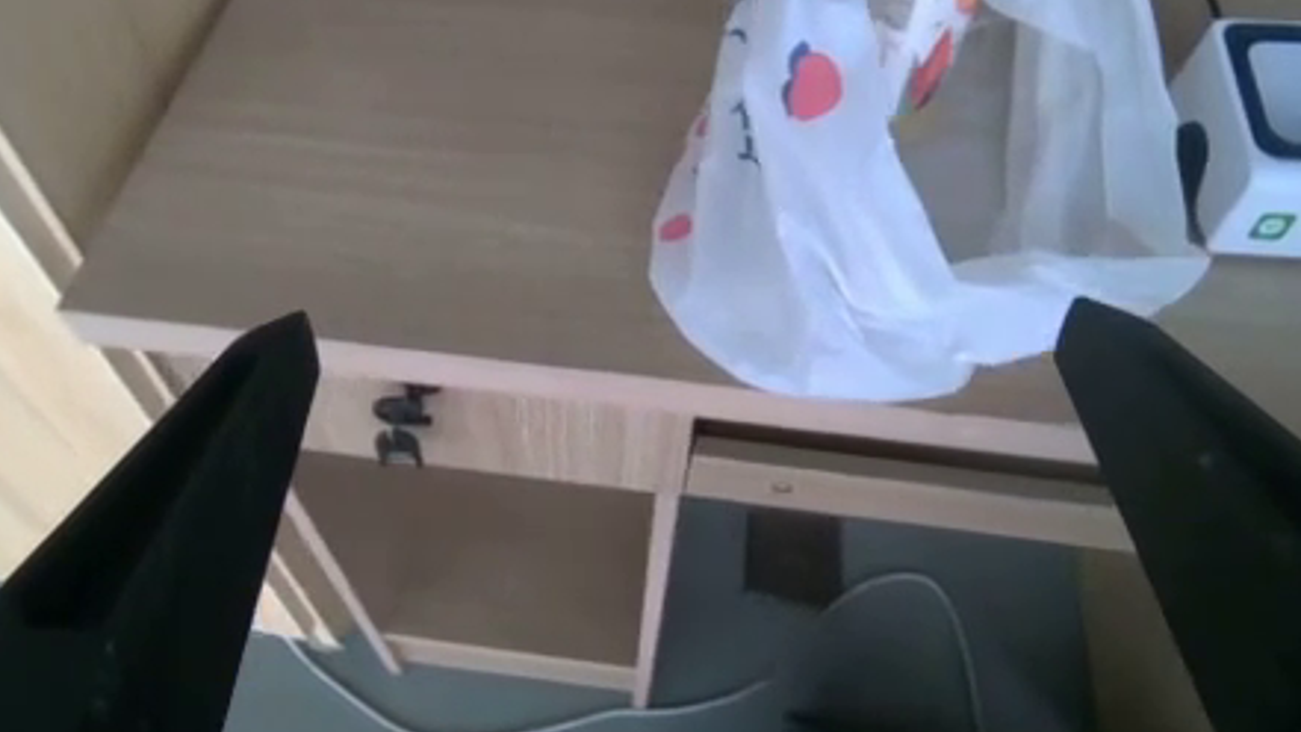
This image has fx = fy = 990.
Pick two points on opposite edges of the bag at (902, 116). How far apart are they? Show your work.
Physical span ≈ 24.0 cm
Endpoints: (697, 116), (1172, 116)
Span in pixels = 1172 - 697 = 475 px
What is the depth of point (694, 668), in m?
1.12
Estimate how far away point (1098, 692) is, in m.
1.09
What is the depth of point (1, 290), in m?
0.57
